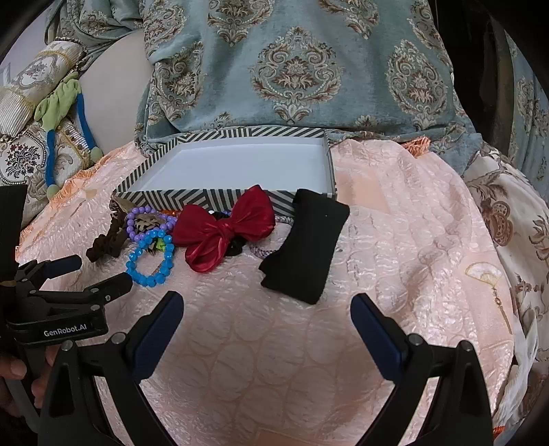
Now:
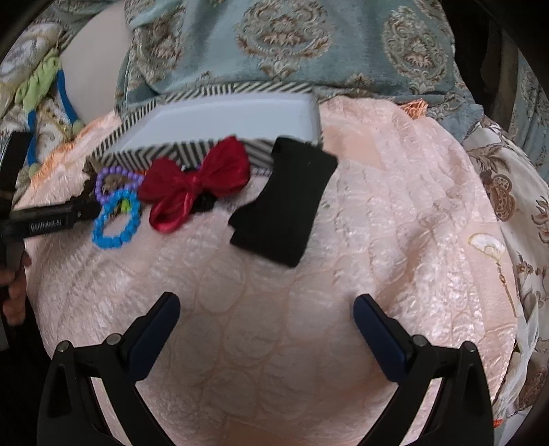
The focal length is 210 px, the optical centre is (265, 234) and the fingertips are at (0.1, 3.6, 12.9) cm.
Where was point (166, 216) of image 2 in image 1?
[201, 258]
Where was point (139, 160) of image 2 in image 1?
[167, 200]
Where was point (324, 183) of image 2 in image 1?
[338, 231]
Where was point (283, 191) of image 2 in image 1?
[304, 240]
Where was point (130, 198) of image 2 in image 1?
[165, 238]
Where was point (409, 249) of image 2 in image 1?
[410, 284]
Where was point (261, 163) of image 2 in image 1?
[284, 212]
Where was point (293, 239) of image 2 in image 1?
[312, 281]
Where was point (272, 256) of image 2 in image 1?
[295, 295]
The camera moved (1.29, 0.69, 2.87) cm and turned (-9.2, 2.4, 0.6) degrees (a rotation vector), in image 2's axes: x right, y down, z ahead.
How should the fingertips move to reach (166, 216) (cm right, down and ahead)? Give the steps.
Same point in image 1: (201, 258)
Lens distortion: too large to triangulate
Estimated depth ≈ 15.7 cm
Right of the camera ≈ -8.0 cm
Down from the camera ≈ -1.4 cm
From the fingertips = (right, down, depth) - fingertips = (-8.0, -1.4, 15.7) - (0.1, 3.6, 12.9) = (-8.1, -5.0, 2.8) cm
Would closing now pinch that exact spot? no
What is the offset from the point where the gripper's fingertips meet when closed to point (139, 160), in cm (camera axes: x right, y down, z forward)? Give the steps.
Same point in image 1: (167, 200)
Lens distortion: too large to triangulate
Estimated depth ≈ 20.9 cm
Right of the camera ≈ -15.2 cm
Down from the camera ≈ -8.9 cm
From the fingertips = (right, down, depth) - fingertips = (-15.2, -8.9, 20.9) - (0.1, 3.6, 12.9) = (-15.3, -12.5, 8.0) cm
Would closing now pinch that exact spot? no
